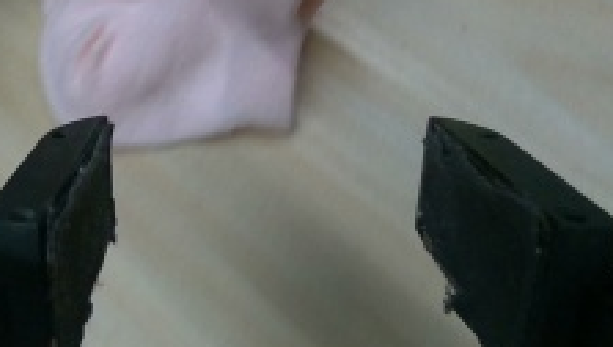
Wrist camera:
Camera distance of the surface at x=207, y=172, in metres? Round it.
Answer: 0.15 metres from the camera.
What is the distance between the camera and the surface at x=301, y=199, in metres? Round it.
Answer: That's 0.15 metres.
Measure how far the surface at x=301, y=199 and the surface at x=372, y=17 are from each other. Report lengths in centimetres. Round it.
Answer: About 5 centimetres apart.
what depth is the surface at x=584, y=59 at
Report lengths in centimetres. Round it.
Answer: About 16 centimetres.
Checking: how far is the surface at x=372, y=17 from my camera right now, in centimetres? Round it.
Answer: Its depth is about 16 centimetres.
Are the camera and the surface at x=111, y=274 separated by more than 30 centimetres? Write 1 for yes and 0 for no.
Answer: 0
